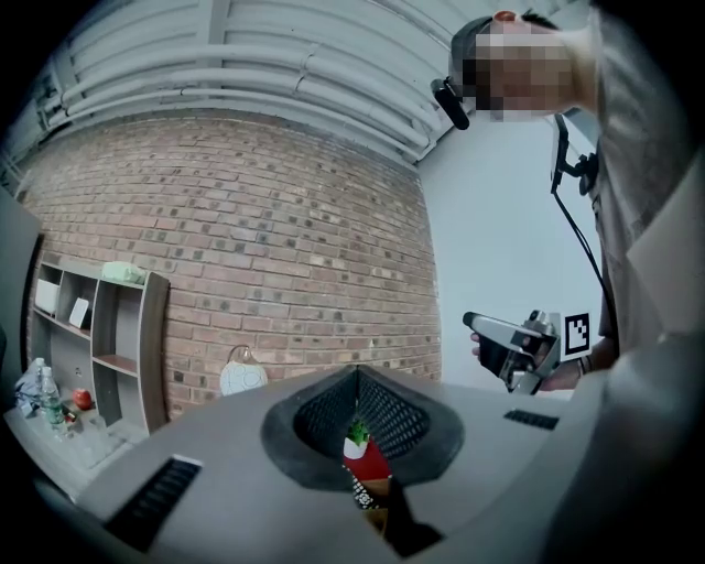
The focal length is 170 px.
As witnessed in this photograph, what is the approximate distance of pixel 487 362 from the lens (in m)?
0.211

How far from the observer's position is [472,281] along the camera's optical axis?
2.852 feet

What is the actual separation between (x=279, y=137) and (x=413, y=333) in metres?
1.445

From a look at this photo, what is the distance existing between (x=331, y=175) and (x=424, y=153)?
845mm

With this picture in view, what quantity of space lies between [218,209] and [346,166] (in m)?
0.796

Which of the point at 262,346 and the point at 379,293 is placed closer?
the point at 262,346

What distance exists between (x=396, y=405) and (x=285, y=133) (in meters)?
1.346

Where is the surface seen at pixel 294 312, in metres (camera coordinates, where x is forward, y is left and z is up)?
(0.644, 0.231, -0.124)

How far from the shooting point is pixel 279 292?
0.635 meters

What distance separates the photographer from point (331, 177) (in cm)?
88.1

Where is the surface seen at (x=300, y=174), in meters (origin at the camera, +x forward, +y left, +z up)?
(0.797, 0.284, 0.589)

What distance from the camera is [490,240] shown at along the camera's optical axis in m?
0.786

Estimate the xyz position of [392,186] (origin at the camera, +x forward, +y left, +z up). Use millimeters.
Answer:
(1105, -298, 699)

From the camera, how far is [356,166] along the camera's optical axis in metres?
0.996

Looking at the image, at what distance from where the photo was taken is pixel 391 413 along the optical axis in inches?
2.70

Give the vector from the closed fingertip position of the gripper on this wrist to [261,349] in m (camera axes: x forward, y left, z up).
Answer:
(0.449, 0.350, -0.205)

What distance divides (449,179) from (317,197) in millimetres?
1033

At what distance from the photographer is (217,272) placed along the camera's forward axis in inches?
21.43

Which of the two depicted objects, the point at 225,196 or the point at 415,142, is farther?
the point at 415,142

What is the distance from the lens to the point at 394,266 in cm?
92.5

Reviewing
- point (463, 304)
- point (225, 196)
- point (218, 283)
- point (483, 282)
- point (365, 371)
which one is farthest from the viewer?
point (463, 304)

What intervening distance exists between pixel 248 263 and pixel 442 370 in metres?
1.229

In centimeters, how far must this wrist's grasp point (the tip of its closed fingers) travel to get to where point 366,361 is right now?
69.6

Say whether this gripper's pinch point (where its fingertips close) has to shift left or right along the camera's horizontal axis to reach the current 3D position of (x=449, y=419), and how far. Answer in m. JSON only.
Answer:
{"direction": "right", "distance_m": 0.027}

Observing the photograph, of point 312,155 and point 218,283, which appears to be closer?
point 218,283

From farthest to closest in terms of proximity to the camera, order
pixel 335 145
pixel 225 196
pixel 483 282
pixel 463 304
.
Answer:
pixel 335 145, pixel 463 304, pixel 483 282, pixel 225 196

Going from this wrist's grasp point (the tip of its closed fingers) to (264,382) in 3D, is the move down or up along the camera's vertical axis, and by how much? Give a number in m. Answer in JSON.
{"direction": "down", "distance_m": 0.225}
